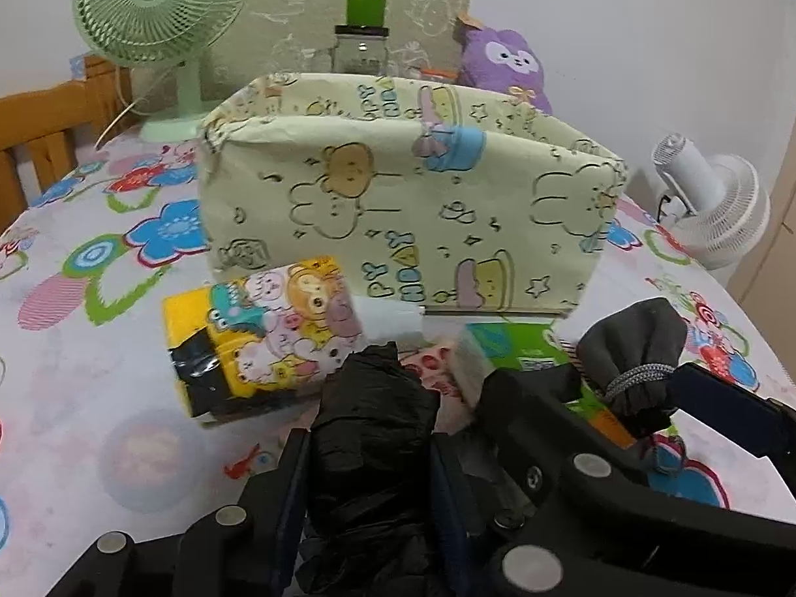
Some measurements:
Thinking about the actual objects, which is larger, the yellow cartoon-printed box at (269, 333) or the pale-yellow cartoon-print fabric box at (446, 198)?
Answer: The pale-yellow cartoon-print fabric box
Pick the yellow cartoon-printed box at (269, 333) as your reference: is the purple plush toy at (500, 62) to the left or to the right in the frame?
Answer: Right
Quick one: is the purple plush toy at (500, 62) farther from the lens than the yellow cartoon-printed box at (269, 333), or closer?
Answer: Farther
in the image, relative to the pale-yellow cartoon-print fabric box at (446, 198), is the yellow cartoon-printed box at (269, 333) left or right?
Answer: Left
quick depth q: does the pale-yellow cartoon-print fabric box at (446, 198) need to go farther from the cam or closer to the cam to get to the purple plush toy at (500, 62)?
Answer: Farther
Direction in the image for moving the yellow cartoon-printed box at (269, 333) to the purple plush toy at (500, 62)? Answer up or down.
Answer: Up
